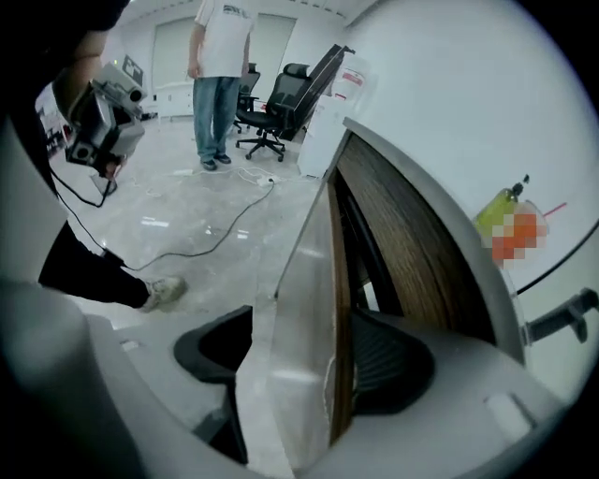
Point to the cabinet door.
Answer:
(305, 252)

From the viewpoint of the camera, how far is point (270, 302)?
2.273ft

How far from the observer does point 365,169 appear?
5.07 inches

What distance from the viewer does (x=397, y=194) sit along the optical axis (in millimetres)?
90

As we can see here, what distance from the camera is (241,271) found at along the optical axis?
74.1 cm

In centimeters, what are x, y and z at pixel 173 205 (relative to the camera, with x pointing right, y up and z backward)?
(-95.3, 25.0, -81.4)

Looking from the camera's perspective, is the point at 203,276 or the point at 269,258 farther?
the point at 269,258

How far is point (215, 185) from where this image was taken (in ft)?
3.43

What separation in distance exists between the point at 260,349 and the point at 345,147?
790 mm

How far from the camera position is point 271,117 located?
4.167ft

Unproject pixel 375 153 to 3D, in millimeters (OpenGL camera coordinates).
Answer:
(70, 81, -113)

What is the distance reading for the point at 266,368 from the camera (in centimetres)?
50.6

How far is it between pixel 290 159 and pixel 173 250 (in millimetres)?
1616

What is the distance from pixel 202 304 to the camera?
57.1cm

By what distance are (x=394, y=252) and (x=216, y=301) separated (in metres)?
0.78

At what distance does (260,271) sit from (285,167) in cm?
125.2

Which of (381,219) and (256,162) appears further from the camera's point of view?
(256,162)

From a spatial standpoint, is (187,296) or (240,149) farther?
(240,149)
